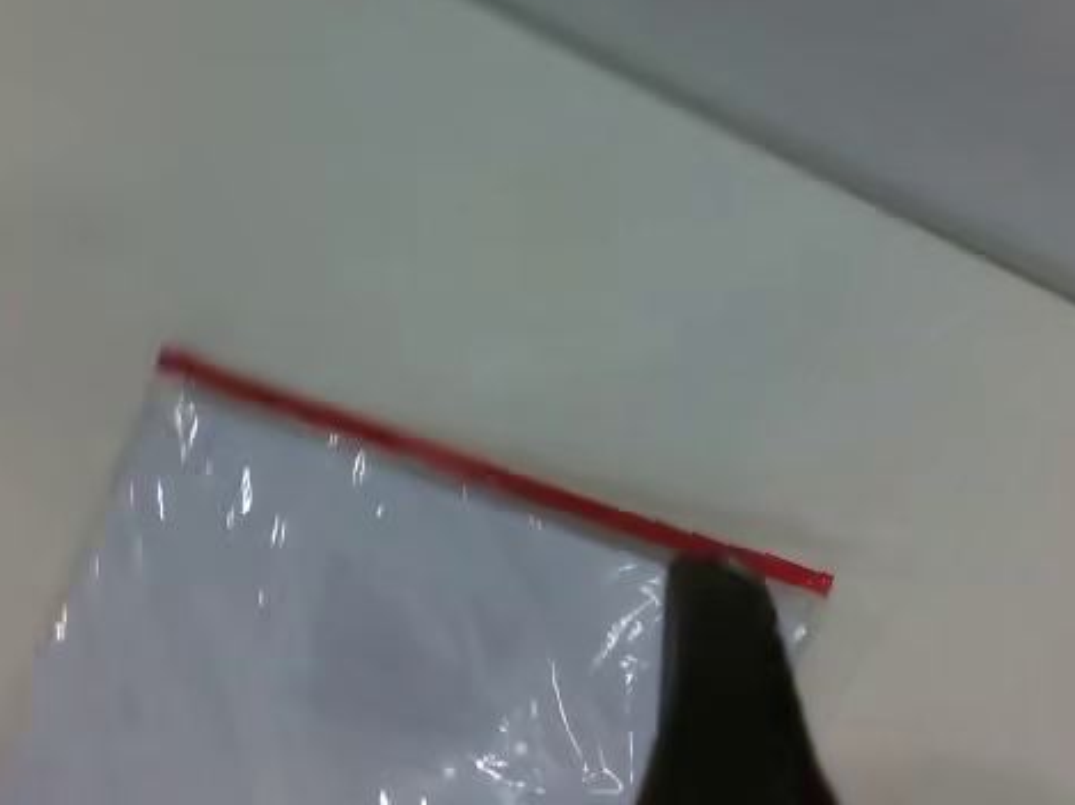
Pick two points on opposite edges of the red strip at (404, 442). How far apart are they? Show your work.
Physical size ~ 32.1 cm
Edge pixels: (158, 358), (828, 589)
Size in the image = sqrt((828 - 158)**2 + (589 - 358)**2) = 709 px
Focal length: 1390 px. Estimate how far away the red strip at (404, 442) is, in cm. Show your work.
Depth = focal length * physical size / size in the image = 1390 * 32.1 / 709 = 62.9 cm
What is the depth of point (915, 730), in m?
0.565
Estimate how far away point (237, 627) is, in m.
0.618
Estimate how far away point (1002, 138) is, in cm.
59.4
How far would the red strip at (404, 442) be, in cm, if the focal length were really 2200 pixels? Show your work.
Depth = focal length * physical size / size in the image = 2200 * 32.1 / 709 = 99.6 cm
